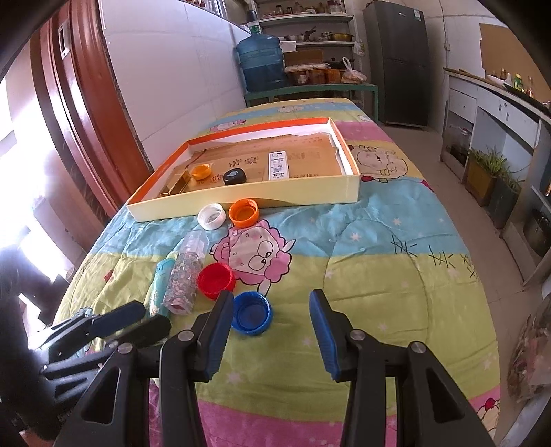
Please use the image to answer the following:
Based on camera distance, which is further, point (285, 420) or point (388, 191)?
point (388, 191)

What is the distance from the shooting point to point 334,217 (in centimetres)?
20.1

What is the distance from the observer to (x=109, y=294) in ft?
0.594

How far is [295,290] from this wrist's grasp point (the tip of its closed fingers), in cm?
3.1

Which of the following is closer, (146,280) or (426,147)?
(146,280)

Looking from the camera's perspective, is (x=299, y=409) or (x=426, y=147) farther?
(x=426, y=147)

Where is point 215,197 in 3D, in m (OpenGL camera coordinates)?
(-0.064, 0.047, -0.224)

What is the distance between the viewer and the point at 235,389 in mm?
110

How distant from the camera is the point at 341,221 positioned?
19.7cm

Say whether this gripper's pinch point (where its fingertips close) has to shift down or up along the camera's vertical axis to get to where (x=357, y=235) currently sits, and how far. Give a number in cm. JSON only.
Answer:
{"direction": "up", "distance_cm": 4.1}

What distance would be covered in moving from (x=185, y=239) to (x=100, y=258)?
0.169 meters

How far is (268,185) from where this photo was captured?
209 mm

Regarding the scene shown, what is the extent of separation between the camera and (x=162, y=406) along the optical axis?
0.132 feet

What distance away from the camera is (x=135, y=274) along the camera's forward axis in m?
0.197

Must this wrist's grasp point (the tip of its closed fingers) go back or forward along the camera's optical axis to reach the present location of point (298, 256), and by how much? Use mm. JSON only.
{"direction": "forward", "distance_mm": 48}

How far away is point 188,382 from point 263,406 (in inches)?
2.97

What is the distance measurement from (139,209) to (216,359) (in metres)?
0.251

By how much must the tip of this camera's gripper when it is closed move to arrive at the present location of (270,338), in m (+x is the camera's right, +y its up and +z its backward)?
(-0.003, -0.030, -0.003)

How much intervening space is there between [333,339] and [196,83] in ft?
2.705

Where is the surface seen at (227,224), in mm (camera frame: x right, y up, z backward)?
(-50, 18, -224)

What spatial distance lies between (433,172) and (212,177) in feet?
4.925

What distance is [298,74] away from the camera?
39.24 inches

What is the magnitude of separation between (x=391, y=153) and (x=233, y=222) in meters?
0.270

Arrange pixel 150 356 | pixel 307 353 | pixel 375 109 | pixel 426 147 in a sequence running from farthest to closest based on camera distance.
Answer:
pixel 426 147 > pixel 375 109 > pixel 307 353 > pixel 150 356

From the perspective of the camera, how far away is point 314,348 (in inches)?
4.84

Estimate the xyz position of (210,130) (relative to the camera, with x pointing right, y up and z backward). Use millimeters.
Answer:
(-187, 326, -550)

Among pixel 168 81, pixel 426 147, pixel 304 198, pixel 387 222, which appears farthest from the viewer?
pixel 426 147
